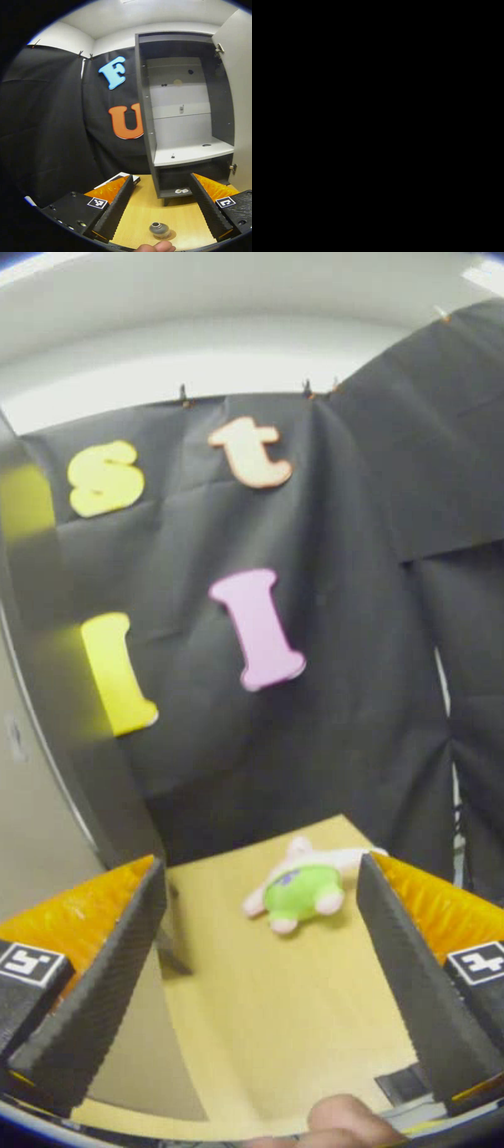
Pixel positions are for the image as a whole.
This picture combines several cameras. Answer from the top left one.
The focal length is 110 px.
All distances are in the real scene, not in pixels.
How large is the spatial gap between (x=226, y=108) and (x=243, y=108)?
5.00 inches

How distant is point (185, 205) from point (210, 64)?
0.826m

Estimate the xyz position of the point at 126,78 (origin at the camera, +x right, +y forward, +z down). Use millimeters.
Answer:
(-17, 832, -423)

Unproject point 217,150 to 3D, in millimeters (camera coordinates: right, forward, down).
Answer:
(329, 303, 108)

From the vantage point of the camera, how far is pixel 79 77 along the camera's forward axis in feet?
2.883

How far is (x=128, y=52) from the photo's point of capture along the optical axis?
0.827 m

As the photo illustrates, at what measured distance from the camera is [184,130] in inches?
21.55

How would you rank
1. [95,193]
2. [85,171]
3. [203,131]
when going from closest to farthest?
[95,193] < [203,131] < [85,171]

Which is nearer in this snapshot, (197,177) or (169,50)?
(197,177)

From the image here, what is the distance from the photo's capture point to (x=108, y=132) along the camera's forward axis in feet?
2.889

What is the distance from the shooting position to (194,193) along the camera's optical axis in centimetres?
9.2

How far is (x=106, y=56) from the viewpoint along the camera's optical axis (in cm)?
88.0

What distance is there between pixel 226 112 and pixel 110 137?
2.584 feet

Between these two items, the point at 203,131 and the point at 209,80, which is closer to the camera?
the point at 209,80

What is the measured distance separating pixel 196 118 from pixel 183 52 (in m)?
0.444

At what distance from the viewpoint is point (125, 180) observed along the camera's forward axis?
5.22 inches

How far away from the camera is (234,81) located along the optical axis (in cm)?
21.1
